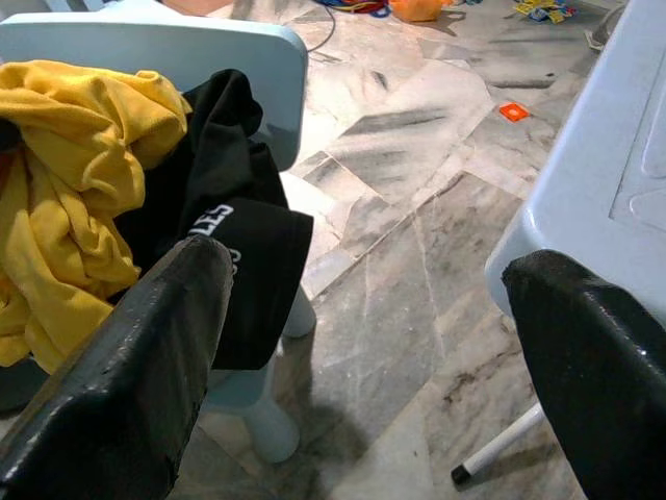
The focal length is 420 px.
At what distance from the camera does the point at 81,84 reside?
312mm

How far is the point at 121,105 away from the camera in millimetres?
325

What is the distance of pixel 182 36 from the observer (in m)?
0.46

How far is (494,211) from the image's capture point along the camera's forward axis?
1.10 metres

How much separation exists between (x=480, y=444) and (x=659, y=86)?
2.422 ft

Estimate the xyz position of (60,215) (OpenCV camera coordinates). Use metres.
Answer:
(-0.171, -0.021, 0.268)

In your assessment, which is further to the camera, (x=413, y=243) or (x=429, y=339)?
(x=413, y=243)

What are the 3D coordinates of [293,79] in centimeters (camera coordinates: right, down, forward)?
(-4.1, -18.8, 47.3)

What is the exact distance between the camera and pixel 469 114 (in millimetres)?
1337

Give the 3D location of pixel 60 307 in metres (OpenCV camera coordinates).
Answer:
(-0.170, 0.038, 0.267)

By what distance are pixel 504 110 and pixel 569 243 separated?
1.37 metres

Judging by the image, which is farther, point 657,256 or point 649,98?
point 649,98

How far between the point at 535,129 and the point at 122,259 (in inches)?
51.64

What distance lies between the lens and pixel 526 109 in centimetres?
134.2

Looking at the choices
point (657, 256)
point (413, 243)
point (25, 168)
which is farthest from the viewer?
point (413, 243)

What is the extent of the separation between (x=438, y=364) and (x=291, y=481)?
0.36 meters

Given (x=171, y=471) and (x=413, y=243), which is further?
(x=413, y=243)

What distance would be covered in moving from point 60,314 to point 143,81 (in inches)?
7.84

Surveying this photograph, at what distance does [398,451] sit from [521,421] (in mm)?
228

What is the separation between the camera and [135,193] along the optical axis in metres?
0.30

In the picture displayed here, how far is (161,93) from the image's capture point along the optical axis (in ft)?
1.18

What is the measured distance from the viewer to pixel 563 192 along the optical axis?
0.491 ft

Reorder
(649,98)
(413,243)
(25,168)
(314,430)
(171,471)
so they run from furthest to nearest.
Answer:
1. (413,243)
2. (314,430)
3. (25,168)
4. (649,98)
5. (171,471)
